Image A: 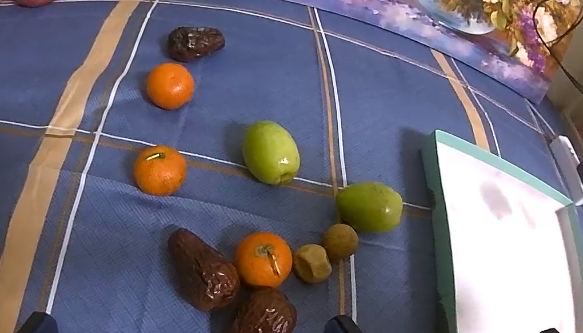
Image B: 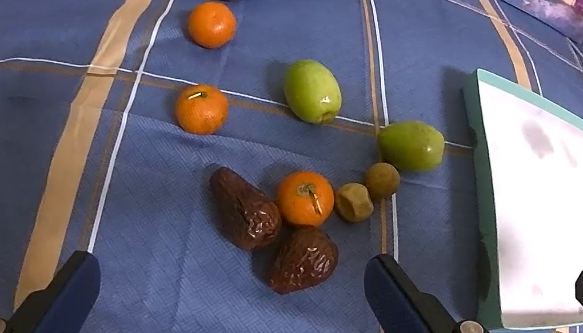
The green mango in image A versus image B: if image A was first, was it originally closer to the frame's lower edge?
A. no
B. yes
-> B
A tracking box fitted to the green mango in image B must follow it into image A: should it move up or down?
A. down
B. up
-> A
